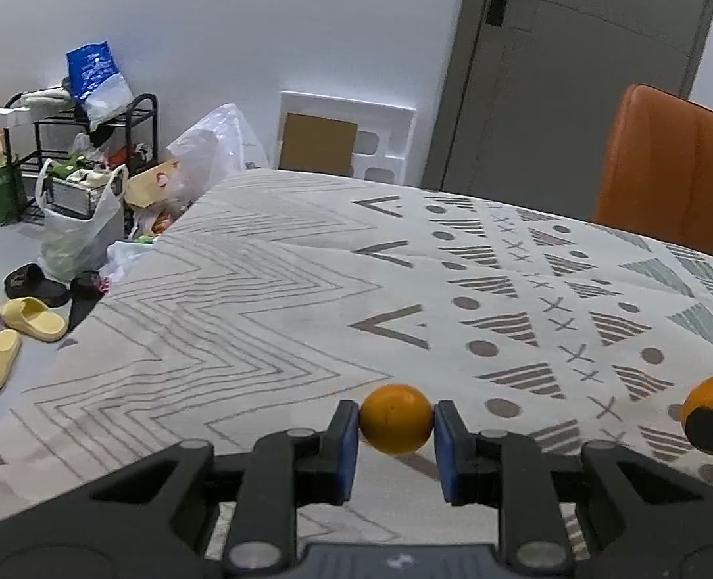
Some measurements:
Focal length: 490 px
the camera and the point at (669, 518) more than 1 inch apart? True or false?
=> True
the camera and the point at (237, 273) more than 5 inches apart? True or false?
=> True
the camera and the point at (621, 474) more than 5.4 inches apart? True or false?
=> False
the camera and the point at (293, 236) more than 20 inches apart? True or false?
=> False
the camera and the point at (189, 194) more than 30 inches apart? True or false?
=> True
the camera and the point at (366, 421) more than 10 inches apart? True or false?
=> False
